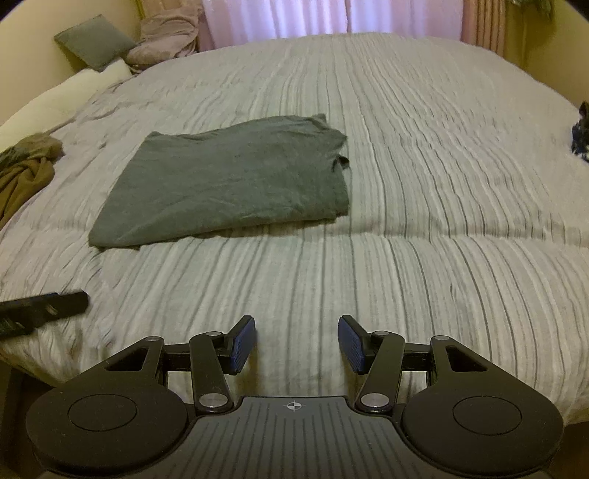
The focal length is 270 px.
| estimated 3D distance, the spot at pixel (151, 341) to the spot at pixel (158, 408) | 4.1 cm |
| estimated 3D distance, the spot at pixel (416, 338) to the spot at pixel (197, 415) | 13.8 cm |
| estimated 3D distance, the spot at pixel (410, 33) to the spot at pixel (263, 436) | 191.2 cm |
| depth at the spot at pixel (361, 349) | 9.2 cm |
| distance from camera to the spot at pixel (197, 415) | 5.2 cm |
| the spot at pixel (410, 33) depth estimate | 116.4 cm |
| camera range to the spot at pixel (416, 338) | 15.0 cm |
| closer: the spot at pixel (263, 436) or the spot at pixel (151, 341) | the spot at pixel (263, 436) |
